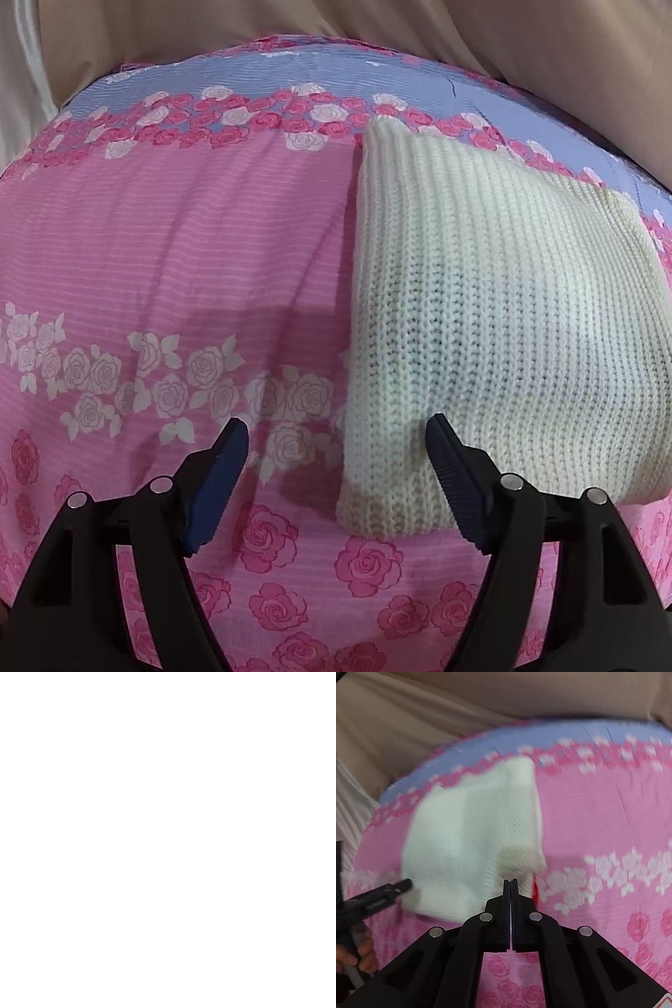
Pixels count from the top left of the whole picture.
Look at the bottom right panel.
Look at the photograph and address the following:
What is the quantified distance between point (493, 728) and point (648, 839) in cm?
57.6

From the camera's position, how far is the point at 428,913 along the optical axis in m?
0.194

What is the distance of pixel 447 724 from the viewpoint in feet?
1.492

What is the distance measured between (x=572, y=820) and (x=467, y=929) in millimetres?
211

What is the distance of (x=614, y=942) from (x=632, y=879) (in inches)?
3.35

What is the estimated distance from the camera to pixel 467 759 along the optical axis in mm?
407

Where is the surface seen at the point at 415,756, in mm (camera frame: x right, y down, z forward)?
(-393, -371, 556)

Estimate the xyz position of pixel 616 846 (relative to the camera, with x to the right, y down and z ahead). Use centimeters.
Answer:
(15.5, 0.7, 18.3)

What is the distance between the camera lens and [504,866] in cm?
16.3

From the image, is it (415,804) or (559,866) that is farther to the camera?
(415,804)

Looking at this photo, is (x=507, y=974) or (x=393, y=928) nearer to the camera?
(x=507, y=974)

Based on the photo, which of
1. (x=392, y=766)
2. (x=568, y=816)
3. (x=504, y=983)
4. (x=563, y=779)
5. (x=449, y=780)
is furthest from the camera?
(x=392, y=766)

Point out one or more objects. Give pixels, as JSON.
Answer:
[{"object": "garment", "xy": [468, 837]}]

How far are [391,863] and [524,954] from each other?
36.5 centimetres

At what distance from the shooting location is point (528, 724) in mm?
423

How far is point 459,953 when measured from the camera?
0.168ft

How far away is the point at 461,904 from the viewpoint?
181 millimetres

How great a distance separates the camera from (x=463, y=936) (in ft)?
0.202
